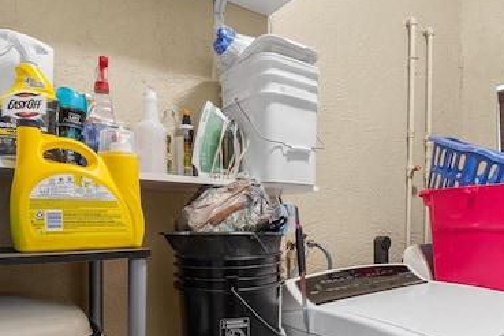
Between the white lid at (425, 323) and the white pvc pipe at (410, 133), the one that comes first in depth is the white lid.
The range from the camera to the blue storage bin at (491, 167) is 1.42 m.
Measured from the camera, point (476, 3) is 2.12 m away.
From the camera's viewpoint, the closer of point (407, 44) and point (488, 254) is point (488, 254).
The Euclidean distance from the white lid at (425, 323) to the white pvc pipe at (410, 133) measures 1.04 m.
